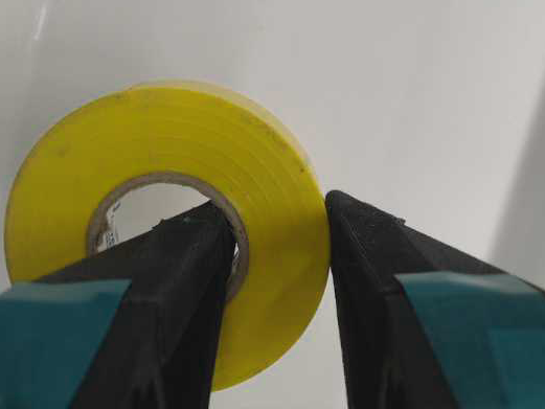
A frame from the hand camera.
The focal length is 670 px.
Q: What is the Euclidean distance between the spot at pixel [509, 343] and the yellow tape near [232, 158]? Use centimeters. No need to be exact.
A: 7cm
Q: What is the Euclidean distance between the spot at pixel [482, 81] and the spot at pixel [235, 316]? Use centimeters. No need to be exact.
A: 13cm
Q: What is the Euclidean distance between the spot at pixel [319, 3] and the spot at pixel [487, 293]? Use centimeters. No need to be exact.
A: 15cm
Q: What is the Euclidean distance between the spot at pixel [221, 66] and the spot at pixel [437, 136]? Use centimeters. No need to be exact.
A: 7cm
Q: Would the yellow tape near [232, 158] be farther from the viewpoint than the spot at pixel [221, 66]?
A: no
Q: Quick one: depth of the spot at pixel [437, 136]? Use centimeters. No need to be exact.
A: I'd say 22cm.
